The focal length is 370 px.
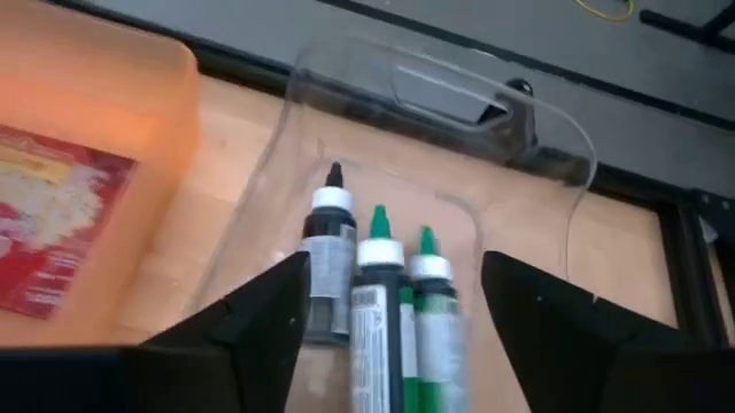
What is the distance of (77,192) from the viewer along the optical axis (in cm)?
22.6

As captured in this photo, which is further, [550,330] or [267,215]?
[267,215]

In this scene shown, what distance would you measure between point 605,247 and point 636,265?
0.096ft

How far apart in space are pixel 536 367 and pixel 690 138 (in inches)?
85.65

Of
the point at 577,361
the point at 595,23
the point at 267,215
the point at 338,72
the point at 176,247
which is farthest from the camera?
the point at 595,23

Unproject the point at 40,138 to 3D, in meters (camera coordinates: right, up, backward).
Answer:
(-0.211, 0.043, -0.239)

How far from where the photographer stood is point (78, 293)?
0.670ft

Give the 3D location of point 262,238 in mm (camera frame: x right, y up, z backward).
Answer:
(-70, -23, -253)

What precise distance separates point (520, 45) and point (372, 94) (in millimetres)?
1699

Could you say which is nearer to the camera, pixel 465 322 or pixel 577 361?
pixel 577 361

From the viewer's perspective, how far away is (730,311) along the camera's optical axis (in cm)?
28.8

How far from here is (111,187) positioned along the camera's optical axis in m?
0.233

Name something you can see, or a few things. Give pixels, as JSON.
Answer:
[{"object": "clear bin", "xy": [540, 218]}]

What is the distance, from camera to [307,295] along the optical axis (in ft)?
0.324

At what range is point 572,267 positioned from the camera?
0.962ft

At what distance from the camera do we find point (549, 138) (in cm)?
31.6

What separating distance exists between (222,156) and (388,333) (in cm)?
17.5

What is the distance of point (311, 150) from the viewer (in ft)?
0.951
